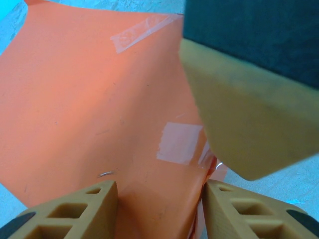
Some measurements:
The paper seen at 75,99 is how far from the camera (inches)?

4.9 in

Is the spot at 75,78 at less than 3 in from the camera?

Nope

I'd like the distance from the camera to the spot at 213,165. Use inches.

3.3 in

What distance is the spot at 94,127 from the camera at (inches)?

4.4 in

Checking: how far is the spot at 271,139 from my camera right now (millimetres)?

36 mm

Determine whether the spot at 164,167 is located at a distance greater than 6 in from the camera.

Nope

